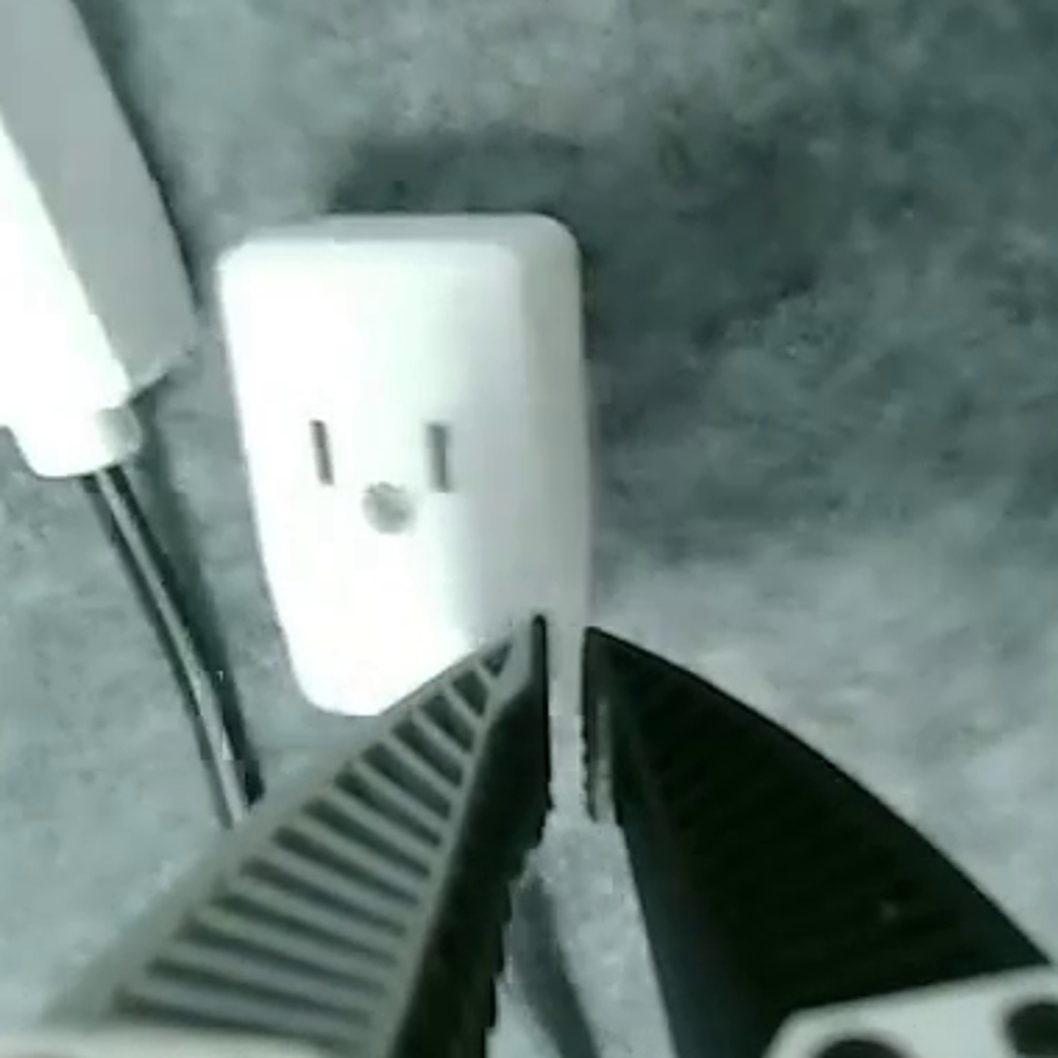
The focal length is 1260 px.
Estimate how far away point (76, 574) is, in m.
0.18
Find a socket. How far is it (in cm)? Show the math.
Position in the image: (407, 449)
Edge pixels: (248, 473), (590, 458)
Span in pixels = √((590 - 248)² + (473 - 458)²) = 342 px
Real span ≈ 3.9 cm
Depth = focal length × real span / span in pixels = 1260 × 3.9 / 342 = 14.4 cm
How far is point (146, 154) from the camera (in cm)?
15.2
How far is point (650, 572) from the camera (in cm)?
16.2
